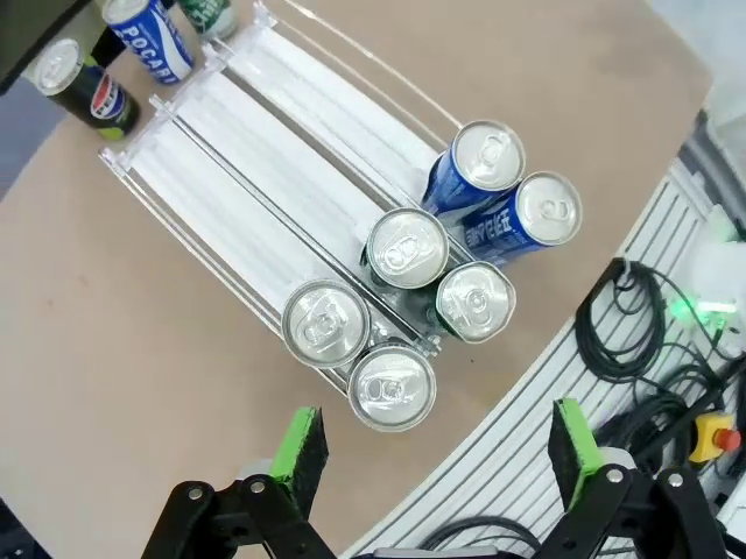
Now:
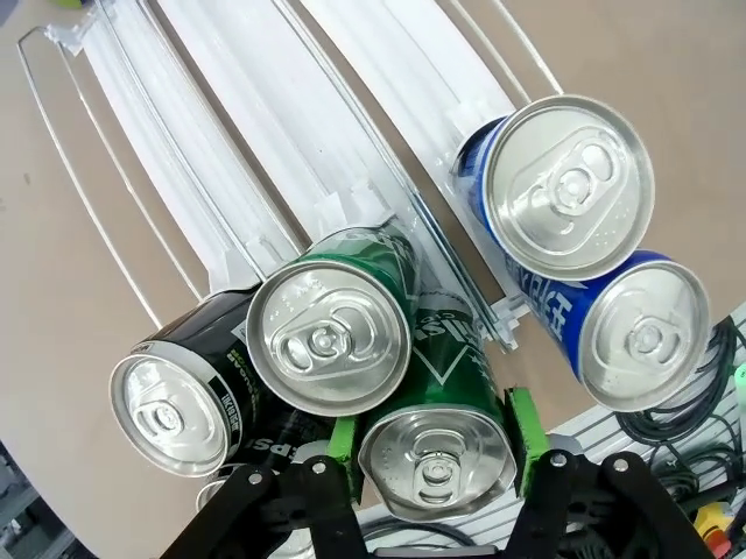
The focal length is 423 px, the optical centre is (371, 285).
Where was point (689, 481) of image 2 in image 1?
[674, 400]
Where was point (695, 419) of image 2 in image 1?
[652, 350]
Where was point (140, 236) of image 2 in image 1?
[209, 301]
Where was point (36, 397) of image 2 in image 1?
[102, 489]
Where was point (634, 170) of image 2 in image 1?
[511, 141]
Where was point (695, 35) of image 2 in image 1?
[537, 80]
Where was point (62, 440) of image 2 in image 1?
[133, 527]
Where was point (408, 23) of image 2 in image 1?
[371, 124]
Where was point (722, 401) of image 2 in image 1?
[668, 331]
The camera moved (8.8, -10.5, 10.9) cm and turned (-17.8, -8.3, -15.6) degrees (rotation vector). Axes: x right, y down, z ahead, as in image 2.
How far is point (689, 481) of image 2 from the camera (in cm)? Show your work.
In image 1: (674, 400)
Lens distortion: too large to triangulate
Depth by eye ≈ 40.2 cm
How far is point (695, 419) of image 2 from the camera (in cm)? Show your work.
In image 1: (652, 350)
Lens distortion: too large to triangulate
Depth by eye ≈ 39.5 cm
